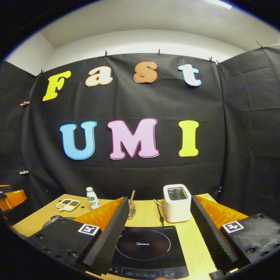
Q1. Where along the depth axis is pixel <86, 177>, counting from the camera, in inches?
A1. around 35.9in

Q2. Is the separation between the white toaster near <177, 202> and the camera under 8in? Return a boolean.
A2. false

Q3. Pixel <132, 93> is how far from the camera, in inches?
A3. around 35.1in

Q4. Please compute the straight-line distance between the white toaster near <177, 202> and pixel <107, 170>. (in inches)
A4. around 23.8in

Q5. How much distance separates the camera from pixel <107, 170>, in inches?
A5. around 36.0in

